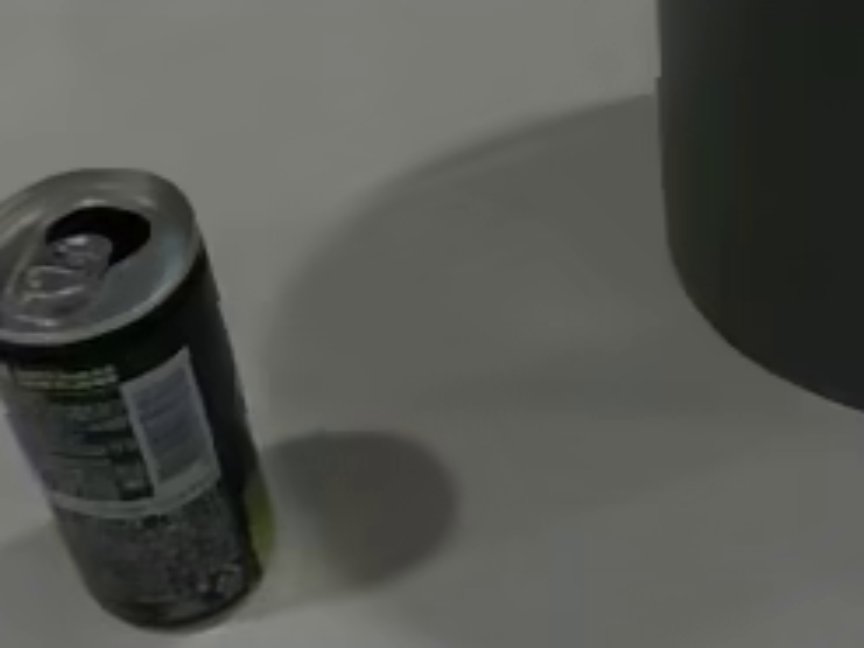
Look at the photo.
the can at (120, 401) major axis length:
113 mm
the can at (120, 401) physical width:
51 mm
the can at (120, 401) distance from viewpoint:
281 mm
